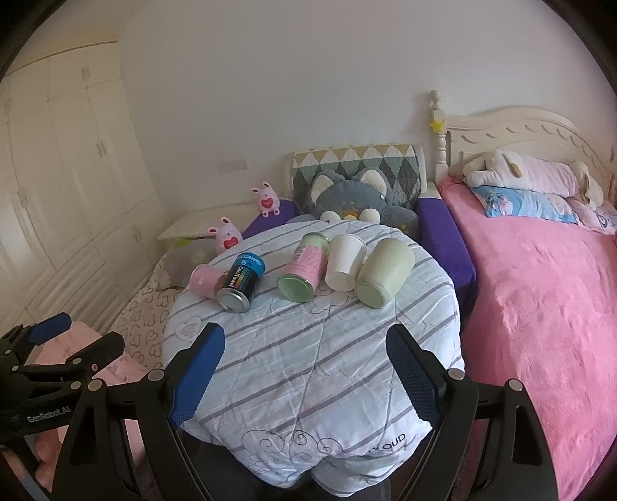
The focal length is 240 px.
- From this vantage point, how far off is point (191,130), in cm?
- 139.2 centimeters
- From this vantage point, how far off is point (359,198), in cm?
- 100.7 centimeters
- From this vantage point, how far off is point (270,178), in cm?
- 148.2 centimeters
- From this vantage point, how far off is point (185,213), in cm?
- 190.7 centimeters
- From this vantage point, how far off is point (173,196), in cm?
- 182.6 centimeters
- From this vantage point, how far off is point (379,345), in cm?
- 30.5 centimeters
